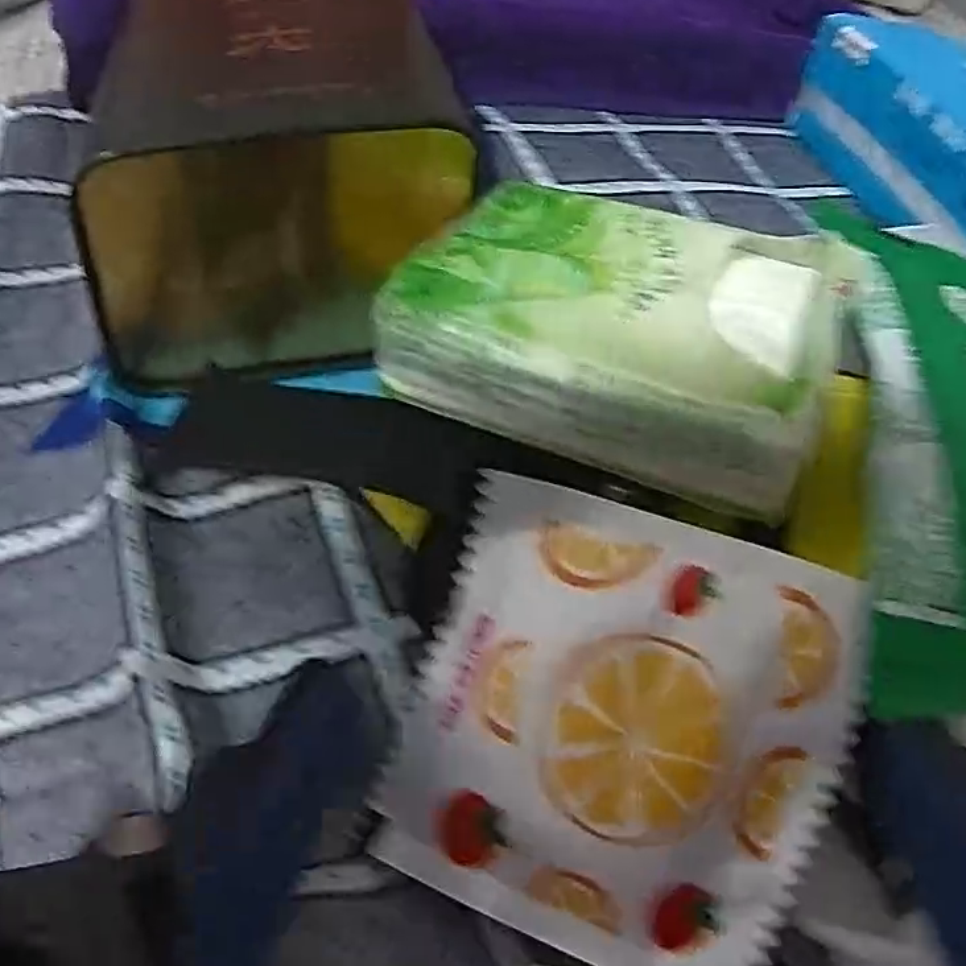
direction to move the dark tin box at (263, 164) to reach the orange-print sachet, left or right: right
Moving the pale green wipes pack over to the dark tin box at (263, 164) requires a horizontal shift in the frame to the left.
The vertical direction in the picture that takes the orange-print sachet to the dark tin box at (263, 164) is up.
